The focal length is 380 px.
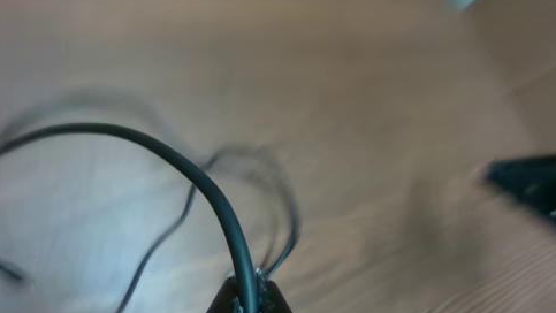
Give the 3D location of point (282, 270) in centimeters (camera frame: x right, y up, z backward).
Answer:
(0.5, -13.6, -44.3)

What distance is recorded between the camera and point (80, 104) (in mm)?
399

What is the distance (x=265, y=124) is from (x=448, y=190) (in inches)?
13.41

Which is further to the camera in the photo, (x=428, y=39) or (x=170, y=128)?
(x=428, y=39)

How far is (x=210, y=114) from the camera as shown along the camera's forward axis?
1.547ft

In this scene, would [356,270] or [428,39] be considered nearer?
[356,270]

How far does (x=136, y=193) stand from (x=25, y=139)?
12.1 centimetres

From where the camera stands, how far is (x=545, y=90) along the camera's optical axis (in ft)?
2.613

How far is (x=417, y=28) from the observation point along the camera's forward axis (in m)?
0.767

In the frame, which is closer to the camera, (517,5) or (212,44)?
(212,44)

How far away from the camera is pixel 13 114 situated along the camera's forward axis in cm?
36.4

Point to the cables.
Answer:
[176,161]

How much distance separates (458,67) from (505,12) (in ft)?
0.590

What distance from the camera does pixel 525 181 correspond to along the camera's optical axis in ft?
1.147

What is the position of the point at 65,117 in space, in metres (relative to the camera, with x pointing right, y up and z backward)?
(-0.228, 0.041, -0.386)

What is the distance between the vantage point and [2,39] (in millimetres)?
383

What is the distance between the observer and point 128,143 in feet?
1.345

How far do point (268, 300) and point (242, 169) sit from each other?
0.392m
